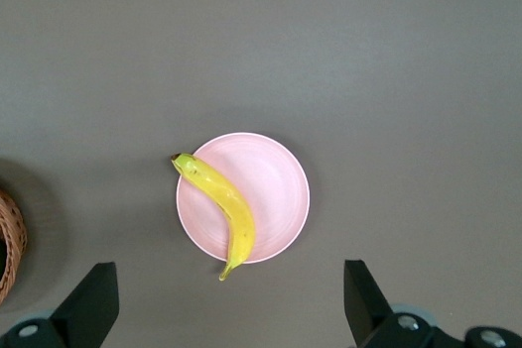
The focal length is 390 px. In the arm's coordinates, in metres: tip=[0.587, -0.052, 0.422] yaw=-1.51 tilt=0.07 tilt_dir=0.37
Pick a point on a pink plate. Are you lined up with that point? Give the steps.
Pink plate: at (268, 175)
Going straight down, the gripper lands at: (253, 154)
Gap right in the image: about 0.022 m
Gap up in the image: about -0.032 m
Image right, in the arm's axes = (cos(yaw), sin(yaw)) = (cos(-1.51), sin(-1.51)) = (0.061, -0.998)
Image up, in the arm's axes = (-sin(yaw), cos(yaw)) = (0.998, 0.061)
Move = gap right * image right + gap up * image up = 0.022 * (0.061, -0.998) + (-0.032) * (0.998, 0.061) = (-0.031, -0.024) m
Target = tip + move = (0.587, -0.052) + (-0.031, -0.024) = (0.556, -0.076) m
Length of the move = sqrt((-0.031)^2 + (-0.024)^2) = 0.039 m
Lined up (within 0.02 m)? 0.039 >= 0.02, so no
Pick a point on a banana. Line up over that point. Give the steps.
Banana: at (193, 169)
Going straight down, the gripper lands at: (253, 154)
Gap right in the image: about -0.085 m
Gap up in the image: about -0.014 m
Image right, in the arm's axes = (cos(yaw), sin(yaw)) = (cos(-1.51), sin(-1.51)) = (0.061, -0.998)
Image up, in the arm's axes = (-sin(yaw), cos(yaw)) = (0.998, 0.061)
Move = gap right * image right + gap up * image up = -0.085 * (0.061, -0.998) + (-0.014) * (0.998, 0.061) = (-0.019, 0.084) m
Target = tip + move = (0.587, -0.052) + (-0.019, 0.084) = (0.568, 0.032) m
Length of the move = sqrt((-0.019)^2 + 0.084^2) = 0.086 m
Lined up before the move (within 0.02 m)? 0.086 >= 0.02, so no
